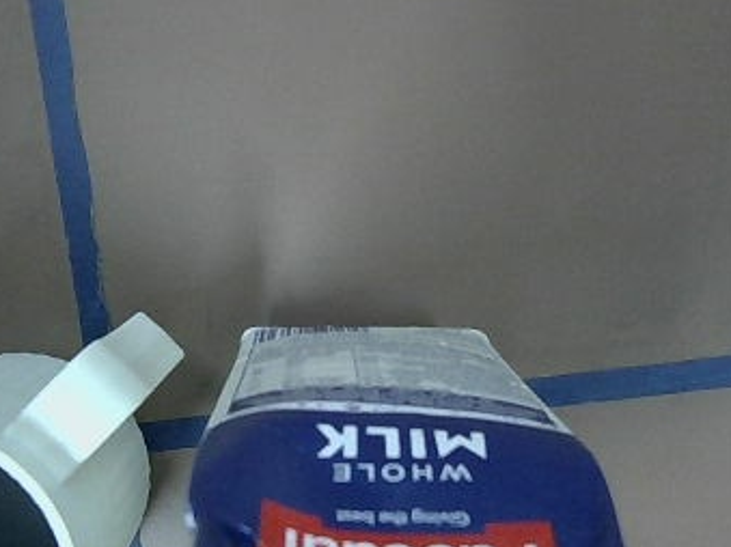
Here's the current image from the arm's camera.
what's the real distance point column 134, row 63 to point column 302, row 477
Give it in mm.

Somewhere around 174 mm.

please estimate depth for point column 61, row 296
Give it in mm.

Maybe 302 mm.

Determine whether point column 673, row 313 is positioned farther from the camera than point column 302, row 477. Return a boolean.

True

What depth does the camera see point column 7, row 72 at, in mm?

Estimated at 294 mm.

